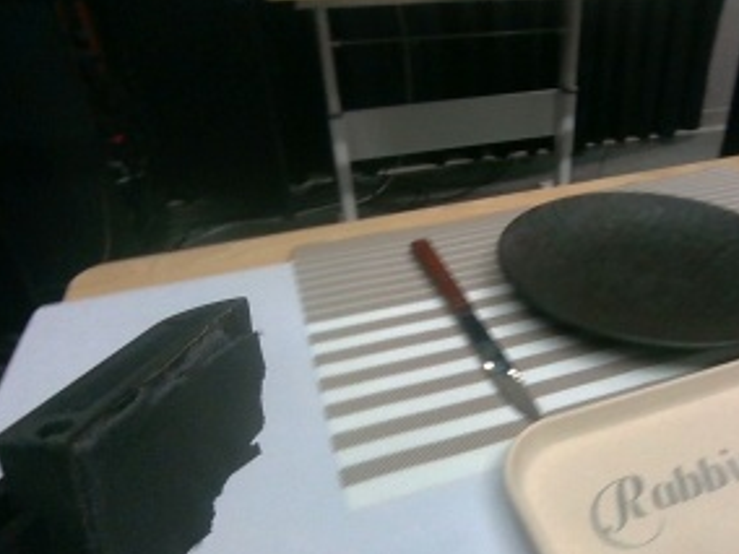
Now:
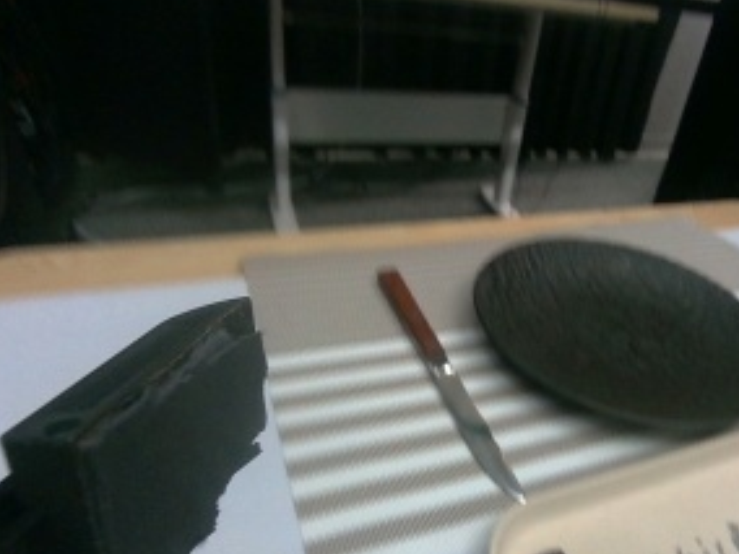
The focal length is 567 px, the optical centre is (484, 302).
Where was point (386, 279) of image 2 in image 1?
[417, 249]
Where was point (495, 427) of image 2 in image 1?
[523, 365]
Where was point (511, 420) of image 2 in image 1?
[539, 358]
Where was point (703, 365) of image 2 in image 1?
[736, 294]
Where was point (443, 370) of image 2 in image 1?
[471, 321]
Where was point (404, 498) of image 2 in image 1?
[431, 428]
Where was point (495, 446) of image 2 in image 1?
[519, 380]
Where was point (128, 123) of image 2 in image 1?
[207, 164]
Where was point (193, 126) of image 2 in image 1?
[262, 158]
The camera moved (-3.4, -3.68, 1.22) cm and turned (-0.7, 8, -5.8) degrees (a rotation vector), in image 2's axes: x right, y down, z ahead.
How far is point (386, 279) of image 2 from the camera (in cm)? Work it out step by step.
Match in image 1: (417, 249)
Lens distortion: small
With the camera's turn undone = (417, 249) rotated by (0.7, -8, 5.8) degrees = (341, 230)
Parallax in y = 230 - 279 = -49 px
Pixels from centre = 230 - 302 = -72 px
Depth = (focal length * move down - pixels from centre * move ahead) / parallax = (567 * (-3.68) - (-72) * 1.22) / (-49) = (-2086.56 - (-87.84)) / (-49) = -1998.72 / (-49) = 40.8 cm
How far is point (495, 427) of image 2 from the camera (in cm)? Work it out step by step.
Match in image 1: (523, 365)
Lens distortion: small
With the camera's turn undone = (523, 365) rotated by (0.7, -8, 5.8) degrees = (438, 358)
Parallax in y = 358 - 427 = -69 px
Pixels from centre = 358 - 302 = 56 px
Depth = (focal length * move down - pixels from centre * move ahead) / parallax = (567 * (-3.68) - 56 * 1.22) / (-69) = (-2086.56 - 68.32) / (-69) = -2154.88 / (-69) = 31.2 cm
